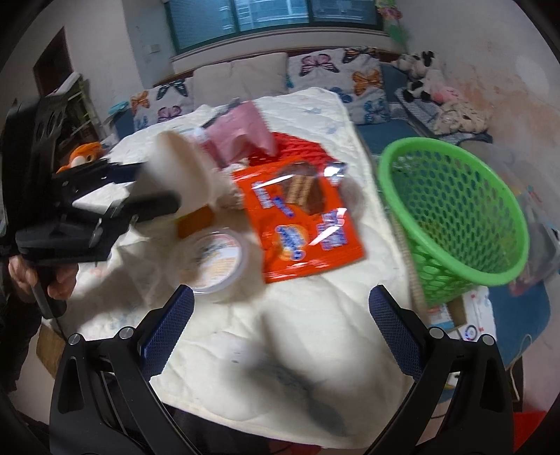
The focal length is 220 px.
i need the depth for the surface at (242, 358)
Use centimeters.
13.4 cm
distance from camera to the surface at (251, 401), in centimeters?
11.3 cm
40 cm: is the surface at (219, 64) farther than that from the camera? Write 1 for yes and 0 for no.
1
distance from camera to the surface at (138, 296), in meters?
0.179 m
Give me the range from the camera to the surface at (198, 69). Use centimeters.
101.3 cm
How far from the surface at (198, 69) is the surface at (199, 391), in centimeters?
148.8 cm
